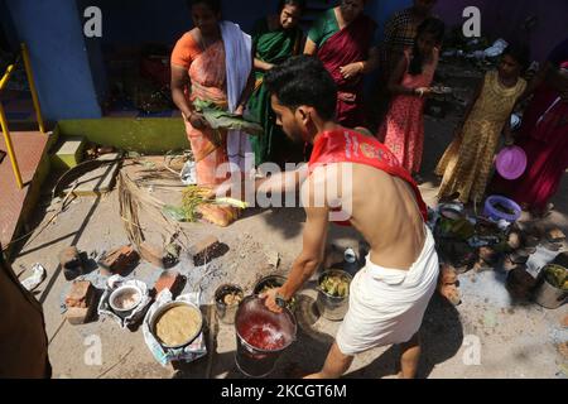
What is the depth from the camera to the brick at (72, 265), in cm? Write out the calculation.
Edges: (68, 246), (72, 280)
Real size across the line of sight ≈ 30.9 cm
Apparent size = √((72 - 68)² + (280 - 246)²) = 34 px
Focal length ≈ 420 px
Distance = focal length · real size / apparent size = 420 · 30.9 / 34 = 381.7 cm
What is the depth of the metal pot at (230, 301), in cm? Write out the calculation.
Edges: (229, 283), (229, 324)
Real size across the line of sight ≈ 34.3 cm
Apparent size = 324 - 283 = 41 px
Distance = focal length · real size / apparent size = 420 · 34.3 / 41 = 351.4 cm
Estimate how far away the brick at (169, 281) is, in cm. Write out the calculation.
Edges: (153, 284), (184, 284)
Real size across the line of sight ≈ 27.6 cm
Apparent size = 184 - 153 = 31 px
Distance = focal length · real size / apparent size = 420 · 27.6 / 31 = 373.9 cm
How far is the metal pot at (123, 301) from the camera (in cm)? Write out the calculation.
Edges: (108, 299), (142, 299)
Real size across the line of sight ≈ 28.5 cm
Apparent size = 142 - 108 = 34 px
Distance = focal length · real size / apparent size = 420 · 28.5 / 34 = 352.1 cm
